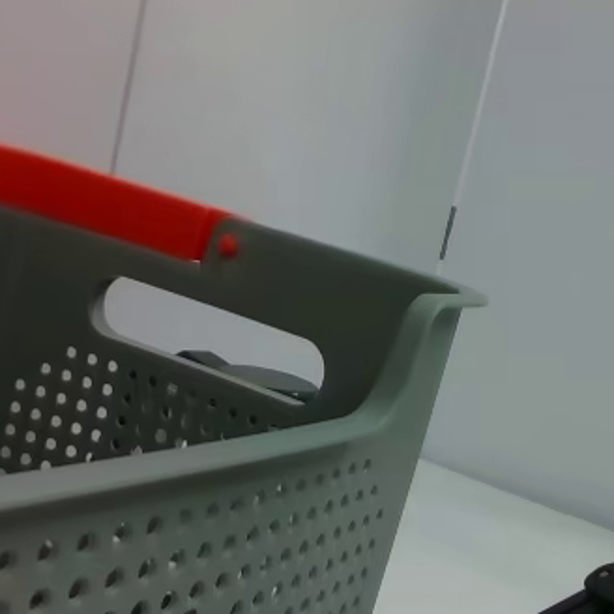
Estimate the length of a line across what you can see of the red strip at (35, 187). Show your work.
Physical span ≈ 2.4 cm
Endpoints: (30, 211), (44, 155)
Apparent span = √((44 − 30)² + (211 − 155)²) = 58 px
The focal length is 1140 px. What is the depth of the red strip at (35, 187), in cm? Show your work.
Depth = focal length × physical span ÷ apparent span = 1140 × 2.4 ÷ 58 = 47.2 cm
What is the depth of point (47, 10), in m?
0.51
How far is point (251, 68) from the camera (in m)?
0.65
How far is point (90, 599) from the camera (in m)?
0.24
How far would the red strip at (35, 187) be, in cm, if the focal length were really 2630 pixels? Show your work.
Depth = focal length × physical span ÷ apparent span = 2630 × 2.4 ÷ 58 = 108.8 cm
